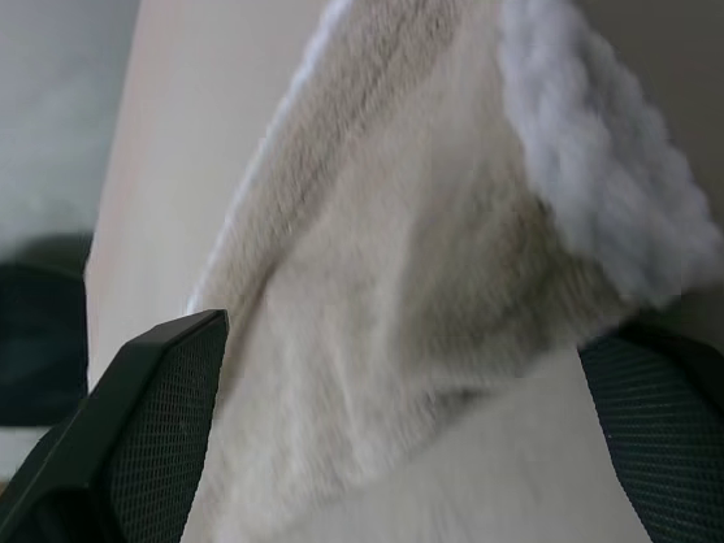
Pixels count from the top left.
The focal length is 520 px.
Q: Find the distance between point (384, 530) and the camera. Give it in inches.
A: 5.8 inches.
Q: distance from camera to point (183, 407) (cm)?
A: 7.7 centimeters.
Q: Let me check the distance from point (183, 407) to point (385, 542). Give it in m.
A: 0.097 meters.
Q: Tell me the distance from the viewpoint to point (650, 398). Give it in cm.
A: 7.9 centimeters.
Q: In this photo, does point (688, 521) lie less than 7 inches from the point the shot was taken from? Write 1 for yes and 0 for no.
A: 1
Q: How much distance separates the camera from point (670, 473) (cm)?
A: 7.4 centimeters.
